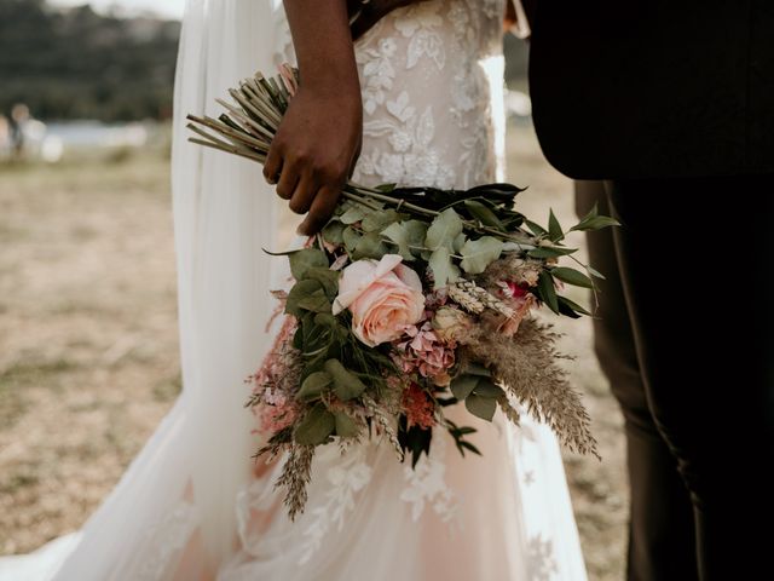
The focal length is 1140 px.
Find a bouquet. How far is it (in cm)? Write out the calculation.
Pixel: (406, 314)
Endpoints: (189, 125), (595, 448)
Size in the image = √((595 - 189)² + (448 - 125)²) = 519 px
True size ≈ 51.2 cm
Distance = focal length · true size / size in the image = 1140 · 51.2 / 519 = 112.5 cm
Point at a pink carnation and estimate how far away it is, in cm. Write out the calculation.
Pixel: (426, 355)
Endpoints: (405, 332), (450, 378)
Size in the image = √((450 - 405)² + (378 - 332)²) = 64 px
True size ≈ 6.3 cm
Distance = focal length · true size / size in the image = 1140 · 6.3 / 64 = 112.2 cm
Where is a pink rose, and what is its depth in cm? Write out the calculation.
Pixel: (380, 298)
Endpoints: (364, 260), (397, 338)
Size in the image = √((397 - 364)² + (338 - 260)²) = 85 px
True size ≈ 8.0 cm
Distance = focal length · true size / size in the image = 1140 · 8.0 / 85 = 107.3 cm
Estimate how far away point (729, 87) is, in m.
1.140
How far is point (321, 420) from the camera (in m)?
1.119
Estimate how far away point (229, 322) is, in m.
1.389
